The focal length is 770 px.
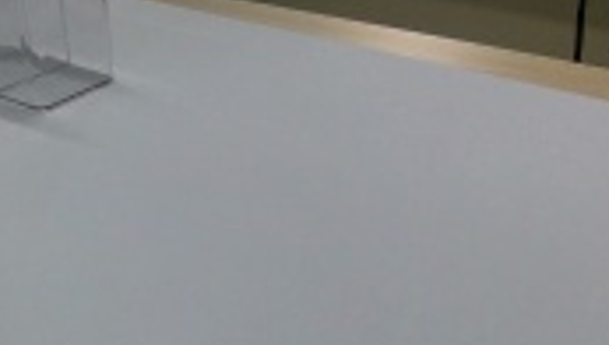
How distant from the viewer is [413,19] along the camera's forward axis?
1.67 m

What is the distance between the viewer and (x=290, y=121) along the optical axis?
0.40m

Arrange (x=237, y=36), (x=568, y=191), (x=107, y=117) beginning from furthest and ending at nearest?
(x=237, y=36) > (x=107, y=117) > (x=568, y=191)

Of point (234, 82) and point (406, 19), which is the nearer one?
point (234, 82)

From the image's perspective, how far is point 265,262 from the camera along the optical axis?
28.9 cm

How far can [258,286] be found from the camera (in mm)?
276

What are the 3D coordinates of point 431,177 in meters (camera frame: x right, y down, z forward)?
(0.054, 0.003, 0.351)

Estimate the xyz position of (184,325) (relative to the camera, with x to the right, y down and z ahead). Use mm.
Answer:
(-41, 52, 254)

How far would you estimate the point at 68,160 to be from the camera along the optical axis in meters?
0.36

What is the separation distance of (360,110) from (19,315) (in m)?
0.22

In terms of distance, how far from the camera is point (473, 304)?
0.888 ft

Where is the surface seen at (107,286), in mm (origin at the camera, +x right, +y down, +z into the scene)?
(-73, 42, 272)

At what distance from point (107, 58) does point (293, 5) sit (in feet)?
4.57

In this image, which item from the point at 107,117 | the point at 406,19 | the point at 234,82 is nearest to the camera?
the point at 107,117

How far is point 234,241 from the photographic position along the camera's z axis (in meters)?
0.30

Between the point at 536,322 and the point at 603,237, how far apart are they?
0.209ft

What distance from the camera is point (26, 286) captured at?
27.1cm

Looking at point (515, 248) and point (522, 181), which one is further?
point (522, 181)

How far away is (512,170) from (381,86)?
109 millimetres

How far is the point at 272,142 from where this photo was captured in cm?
38.0

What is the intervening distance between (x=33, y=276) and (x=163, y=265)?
0.163ft

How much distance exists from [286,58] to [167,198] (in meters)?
0.17

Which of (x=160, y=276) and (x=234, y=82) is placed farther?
(x=234, y=82)
